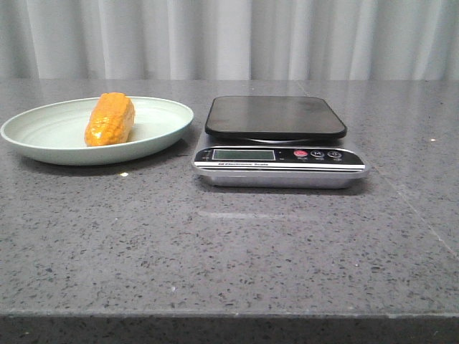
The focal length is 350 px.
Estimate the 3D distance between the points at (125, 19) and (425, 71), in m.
0.646
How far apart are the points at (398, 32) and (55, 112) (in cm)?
73.2
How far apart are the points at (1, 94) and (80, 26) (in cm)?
23.6
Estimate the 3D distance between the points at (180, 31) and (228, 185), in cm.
54.2
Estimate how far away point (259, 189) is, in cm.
29.2
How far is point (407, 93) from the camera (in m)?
0.784
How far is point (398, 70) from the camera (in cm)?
81.3
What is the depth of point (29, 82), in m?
0.851
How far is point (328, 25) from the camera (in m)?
0.790
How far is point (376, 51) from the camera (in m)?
0.812
